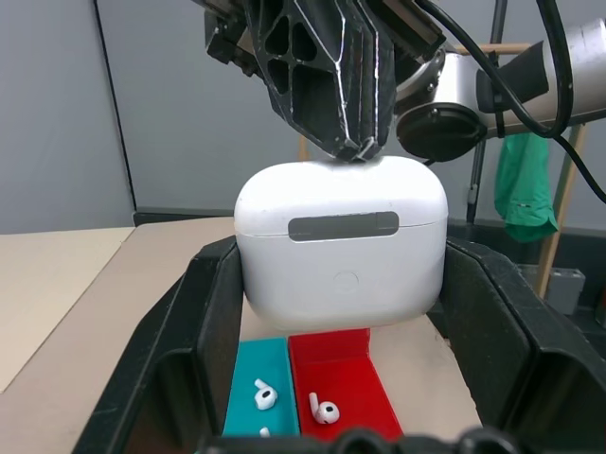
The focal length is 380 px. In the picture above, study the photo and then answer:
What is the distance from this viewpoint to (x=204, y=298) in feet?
0.229

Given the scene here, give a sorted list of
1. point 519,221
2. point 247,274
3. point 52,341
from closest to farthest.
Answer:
1. point 247,274
2. point 52,341
3. point 519,221

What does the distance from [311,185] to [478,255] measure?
39mm

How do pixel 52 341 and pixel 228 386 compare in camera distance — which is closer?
pixel 228 386

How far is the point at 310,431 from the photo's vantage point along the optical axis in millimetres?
276

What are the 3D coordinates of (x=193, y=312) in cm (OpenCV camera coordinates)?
(-1.9, 1.5, 6.6)

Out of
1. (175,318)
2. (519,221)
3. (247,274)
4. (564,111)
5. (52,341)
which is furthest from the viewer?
(519,221)

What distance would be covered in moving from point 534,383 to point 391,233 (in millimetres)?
38

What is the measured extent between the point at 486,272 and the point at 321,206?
36 millimetres

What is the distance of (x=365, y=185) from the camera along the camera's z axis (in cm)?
8.3

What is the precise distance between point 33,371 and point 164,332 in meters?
0.379

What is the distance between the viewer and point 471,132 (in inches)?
11.61

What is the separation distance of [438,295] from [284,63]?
6.8 cm

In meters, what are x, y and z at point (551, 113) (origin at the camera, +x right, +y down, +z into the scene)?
(0.182, -0.085, 0.272)

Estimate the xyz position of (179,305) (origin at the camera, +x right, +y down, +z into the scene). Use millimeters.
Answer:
(-23, 14, 68)

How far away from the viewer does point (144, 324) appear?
0.065 meters

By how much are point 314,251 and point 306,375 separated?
0.886ft

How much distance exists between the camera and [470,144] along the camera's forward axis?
30.7cm

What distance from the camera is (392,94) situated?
3.43 inches

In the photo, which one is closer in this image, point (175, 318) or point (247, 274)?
point (175, 318)

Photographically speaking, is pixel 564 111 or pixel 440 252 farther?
pixel 564 111

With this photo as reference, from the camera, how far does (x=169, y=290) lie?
0.072m

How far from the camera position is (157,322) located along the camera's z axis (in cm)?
6.5
